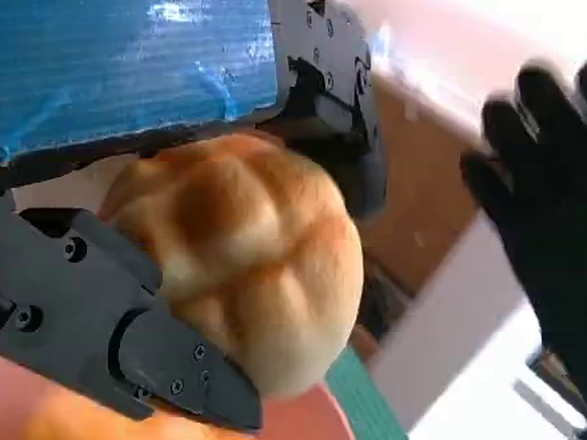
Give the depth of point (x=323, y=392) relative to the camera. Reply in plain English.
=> Point (x=323, y=392) is at a depth of 281 mm.
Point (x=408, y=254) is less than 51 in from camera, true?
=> no
